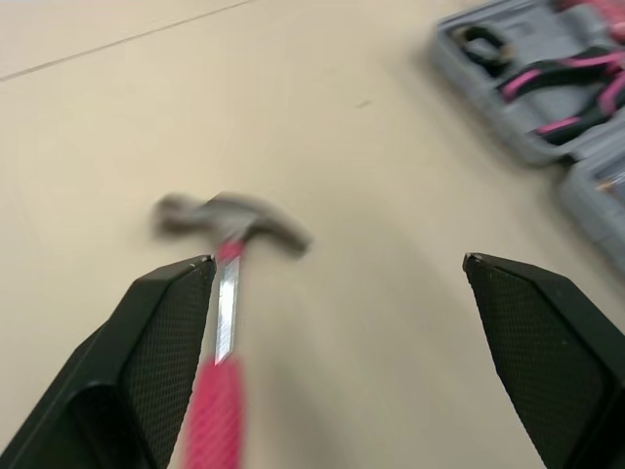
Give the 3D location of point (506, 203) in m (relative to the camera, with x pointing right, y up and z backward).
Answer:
(0.104, 0.016, -0.205)

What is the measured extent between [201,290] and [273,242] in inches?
3.61

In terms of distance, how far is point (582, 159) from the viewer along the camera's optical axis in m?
0.206

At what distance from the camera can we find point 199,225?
0.183 meters

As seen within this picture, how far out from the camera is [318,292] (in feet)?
0.580

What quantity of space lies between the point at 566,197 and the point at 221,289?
0.188 metres

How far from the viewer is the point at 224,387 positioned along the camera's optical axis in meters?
0.148

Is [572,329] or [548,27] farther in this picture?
[548,27]

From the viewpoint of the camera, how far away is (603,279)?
0.623 feet

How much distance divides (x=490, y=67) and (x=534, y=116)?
4.2cm

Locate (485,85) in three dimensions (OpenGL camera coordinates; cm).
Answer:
(10.4, 8.9, -23.0)

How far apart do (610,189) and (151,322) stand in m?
0.232

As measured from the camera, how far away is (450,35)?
242mm

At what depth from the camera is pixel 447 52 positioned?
0.782 ft

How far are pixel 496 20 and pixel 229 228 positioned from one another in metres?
0.218

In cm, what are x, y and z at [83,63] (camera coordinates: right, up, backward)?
(-13.8, 10.2, -23.1)

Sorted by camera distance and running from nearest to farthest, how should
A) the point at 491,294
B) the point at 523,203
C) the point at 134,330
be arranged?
the point at 134,330, the point at 491,294, the point at 523,203

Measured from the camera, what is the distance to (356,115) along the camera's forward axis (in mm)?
225

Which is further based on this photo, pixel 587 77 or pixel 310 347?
pixel 587 77

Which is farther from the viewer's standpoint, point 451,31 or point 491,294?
point 451,31

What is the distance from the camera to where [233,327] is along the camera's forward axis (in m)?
0.166

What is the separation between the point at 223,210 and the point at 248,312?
50 millimetres

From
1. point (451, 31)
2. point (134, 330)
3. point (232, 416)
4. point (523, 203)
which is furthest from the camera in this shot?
point (451, 31)
